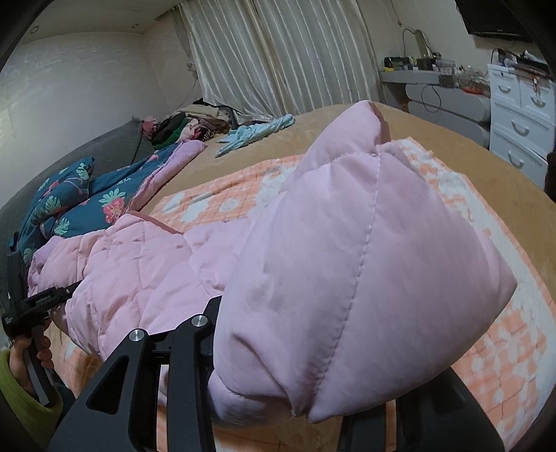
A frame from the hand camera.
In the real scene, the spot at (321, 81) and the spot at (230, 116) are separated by 1.22 meters, point to point.
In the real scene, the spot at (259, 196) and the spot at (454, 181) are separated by 0.48 meters, point to point.
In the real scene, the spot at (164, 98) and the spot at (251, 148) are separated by 2.54 meters, point to point.
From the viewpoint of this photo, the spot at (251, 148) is 1.00 meters away.
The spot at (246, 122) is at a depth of 2.42 meters.
